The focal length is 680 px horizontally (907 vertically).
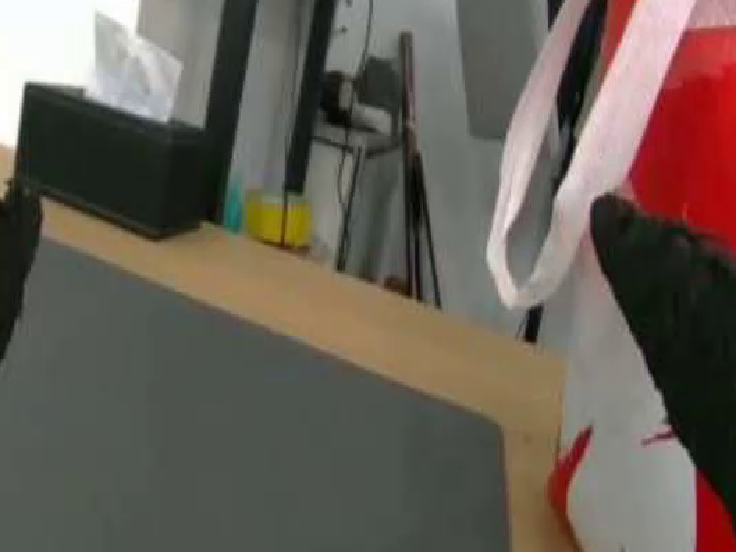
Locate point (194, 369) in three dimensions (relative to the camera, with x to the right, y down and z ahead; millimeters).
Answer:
(-129, 52, 491)

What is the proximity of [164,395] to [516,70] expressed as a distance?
153.6 centimetres

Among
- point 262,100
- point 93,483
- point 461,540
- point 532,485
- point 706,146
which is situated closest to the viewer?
point 706,146

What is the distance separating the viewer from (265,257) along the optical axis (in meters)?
0.803

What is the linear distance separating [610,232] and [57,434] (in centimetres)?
33.4

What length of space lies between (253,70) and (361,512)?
844 millimetres

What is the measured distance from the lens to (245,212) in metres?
1.125

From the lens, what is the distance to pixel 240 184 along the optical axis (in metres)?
1.173

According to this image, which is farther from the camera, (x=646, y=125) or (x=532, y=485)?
(x=532, y=485)

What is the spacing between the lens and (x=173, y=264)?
67.9 centimetres

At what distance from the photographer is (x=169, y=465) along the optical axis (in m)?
0.385

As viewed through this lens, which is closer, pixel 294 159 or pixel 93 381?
pixel 93 381

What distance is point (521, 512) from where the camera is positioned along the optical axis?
1.518 ft

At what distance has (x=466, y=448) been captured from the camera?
0.525m

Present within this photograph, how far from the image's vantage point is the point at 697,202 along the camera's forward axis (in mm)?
259

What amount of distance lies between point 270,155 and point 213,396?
0.940 meters

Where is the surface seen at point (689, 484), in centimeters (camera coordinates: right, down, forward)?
(11.7, 5.7, 27.3)

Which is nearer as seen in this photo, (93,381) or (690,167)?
(690,167)

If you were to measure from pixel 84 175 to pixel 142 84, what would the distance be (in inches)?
4.07

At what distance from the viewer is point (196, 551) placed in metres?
0.334

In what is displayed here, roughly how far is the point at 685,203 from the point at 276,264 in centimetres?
57.1

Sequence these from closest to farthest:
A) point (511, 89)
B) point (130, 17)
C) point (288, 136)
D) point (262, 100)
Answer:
point (130, 17) < point (262, 100) < point (288, 136) < point (511, 89)

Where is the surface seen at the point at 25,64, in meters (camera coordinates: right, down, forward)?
(-0.494, -0.228, 0.904)
